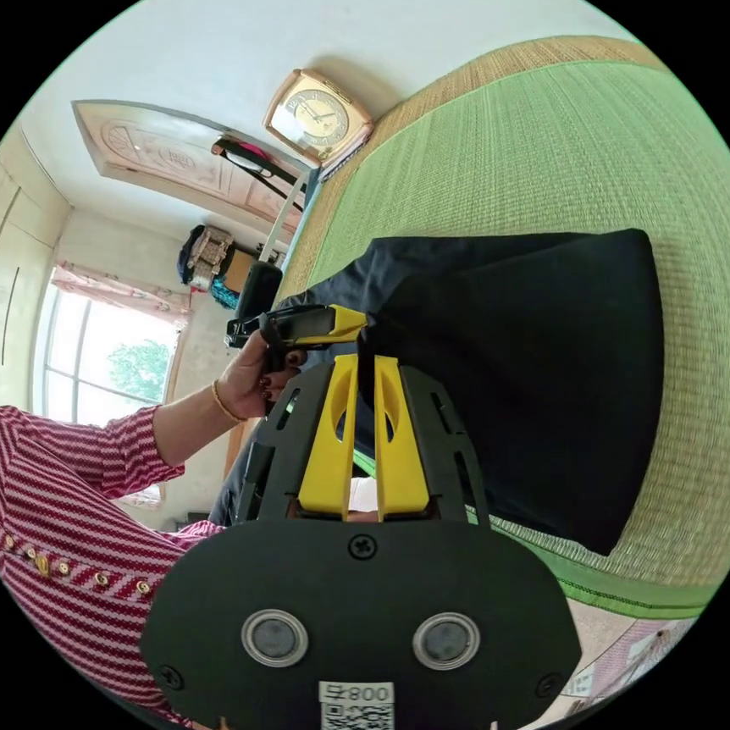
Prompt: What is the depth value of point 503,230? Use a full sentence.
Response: Point 503,230 sits 30.2 centimeters from the camera.

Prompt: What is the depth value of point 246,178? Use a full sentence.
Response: Point 246,178 sits 157.4 centimeters from the camera.

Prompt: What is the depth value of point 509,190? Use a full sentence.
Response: Point 509,190 sits 29.8 centimeters from the camera.

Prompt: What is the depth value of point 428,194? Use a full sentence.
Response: Point 428,194 sits 46.1 centimeters from the camera.

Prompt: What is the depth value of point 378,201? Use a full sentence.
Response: Point 378,201 sits 62.9 centimeters from the camera.

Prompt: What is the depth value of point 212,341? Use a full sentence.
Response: Point 212,341 sits 345.2 centimeters from the camera.

